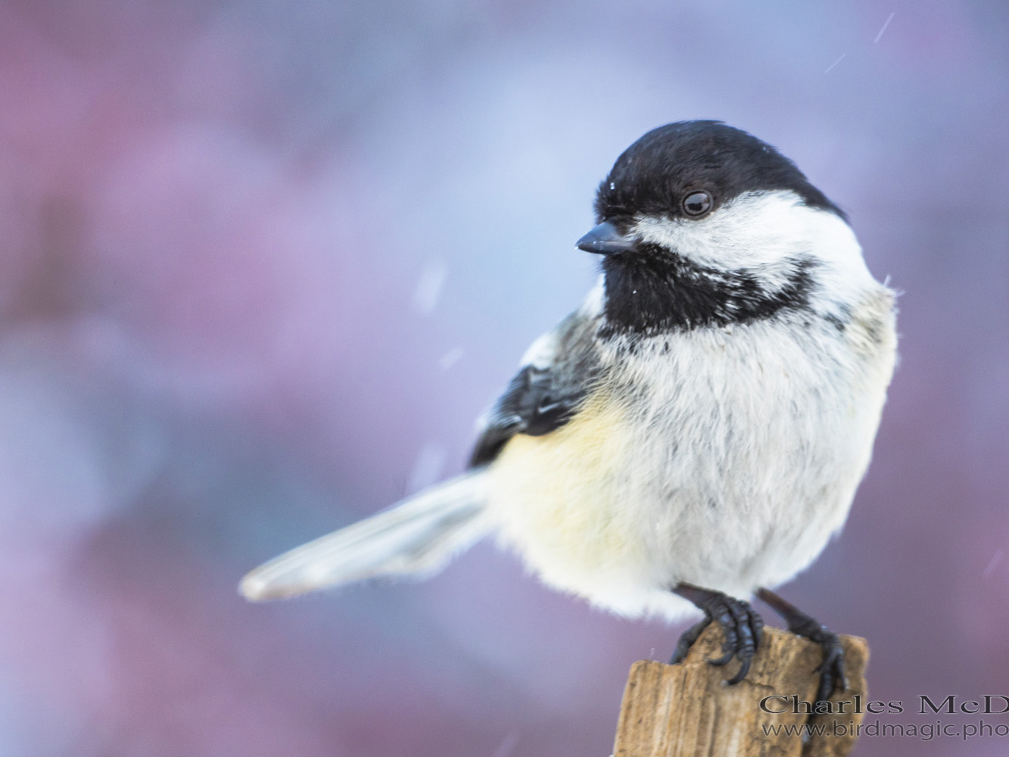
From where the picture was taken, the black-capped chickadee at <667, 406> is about 16.8 centimeters away.
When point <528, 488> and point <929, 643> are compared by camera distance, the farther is point <929, 643>.
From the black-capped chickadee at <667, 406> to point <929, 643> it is 7.9 centimeters.
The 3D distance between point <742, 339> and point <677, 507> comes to 2.3 centimeters.
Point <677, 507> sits 17.0 centimeters from the camera.
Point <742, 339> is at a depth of 16.7 centimeters.
